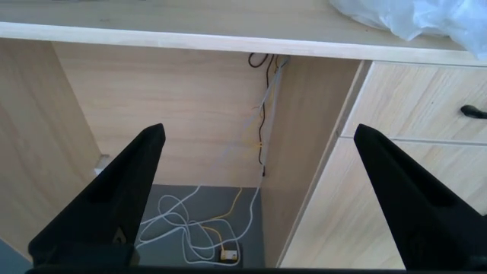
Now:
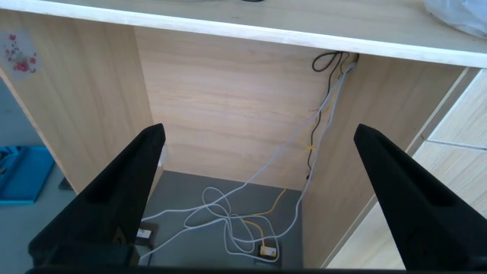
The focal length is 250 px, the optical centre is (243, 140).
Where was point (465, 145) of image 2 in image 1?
hidden
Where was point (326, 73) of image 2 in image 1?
[263, 68]
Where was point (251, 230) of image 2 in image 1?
[210, 235]
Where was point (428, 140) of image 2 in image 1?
[341, 136]
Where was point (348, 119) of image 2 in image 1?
[286, 115]
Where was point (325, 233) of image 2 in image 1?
[277, 231]
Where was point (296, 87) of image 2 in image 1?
[236, 85]
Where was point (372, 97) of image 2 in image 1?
[301, 91]
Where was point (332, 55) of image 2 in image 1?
hidden
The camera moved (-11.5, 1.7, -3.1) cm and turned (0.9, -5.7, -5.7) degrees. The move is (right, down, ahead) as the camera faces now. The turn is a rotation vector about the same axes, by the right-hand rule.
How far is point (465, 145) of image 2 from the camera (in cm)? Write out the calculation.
In image 1: hidden, so can't triangulate
Depth by eye ≈ 40.9 cm
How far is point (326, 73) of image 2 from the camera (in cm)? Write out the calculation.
In image 1: (263, 68)
Lens distortion: small
Without the rotation = (263, 68) rotated by (-0.9, 5.7, 5.7) degrees = (295, 75)
Parallax in x = 295 - 326 = -31 px
Pixels from centre = 295 - 243 = 52 px
Depth = (focal length · move right - pixels from centre · move ahead) / parallax = (250 · (-11.5) - 52 · (-3.1)) / (-31) = (-2875 - (-161.2)) / (-31) = -2713.8 / (-31) = 87.5 cm
